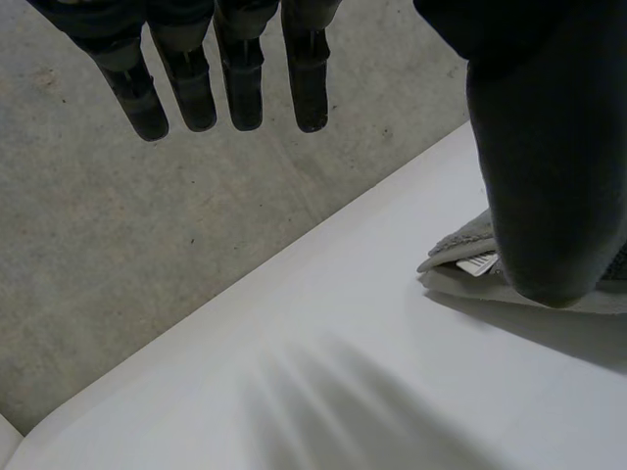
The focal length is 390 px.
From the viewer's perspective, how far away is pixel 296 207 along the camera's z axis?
0.703 m

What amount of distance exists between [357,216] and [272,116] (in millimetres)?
235

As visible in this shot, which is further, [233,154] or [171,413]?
[233,154]

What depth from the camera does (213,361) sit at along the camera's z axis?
40.3cm

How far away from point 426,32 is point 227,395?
77.5cm

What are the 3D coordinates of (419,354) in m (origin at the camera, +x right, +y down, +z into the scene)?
(0.068, 0.076, 0.248)

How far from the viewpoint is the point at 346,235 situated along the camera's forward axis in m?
0.566

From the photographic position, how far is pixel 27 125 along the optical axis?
1.800 ft

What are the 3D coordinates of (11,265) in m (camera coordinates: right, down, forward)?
(-0.440, 0.040, 0.554)

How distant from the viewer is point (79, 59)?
1.855 ft

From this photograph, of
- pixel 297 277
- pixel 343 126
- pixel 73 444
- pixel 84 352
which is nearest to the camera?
pixel 73 444

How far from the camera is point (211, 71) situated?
63.3 cm

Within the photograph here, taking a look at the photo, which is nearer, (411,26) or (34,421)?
(34,421)

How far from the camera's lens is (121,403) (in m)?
0.430

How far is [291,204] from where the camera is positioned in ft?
2.291

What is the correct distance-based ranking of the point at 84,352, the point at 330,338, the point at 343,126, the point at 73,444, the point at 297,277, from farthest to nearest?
1. the point at 343,126
2. the point at 84,352
3. the point at 297,277
4. the point at 73,444
5. the point at 330,338

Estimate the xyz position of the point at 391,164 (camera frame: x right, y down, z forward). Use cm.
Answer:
(15.3, -14.6, 76.6)

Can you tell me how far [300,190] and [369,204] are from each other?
5.19 inches

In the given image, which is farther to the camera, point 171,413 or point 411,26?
point 411,26

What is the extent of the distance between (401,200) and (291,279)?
20.5 cm

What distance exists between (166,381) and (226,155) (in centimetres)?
37.8

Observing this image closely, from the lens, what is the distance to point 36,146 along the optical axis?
0.554 meters

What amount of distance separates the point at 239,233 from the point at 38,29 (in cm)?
41.1
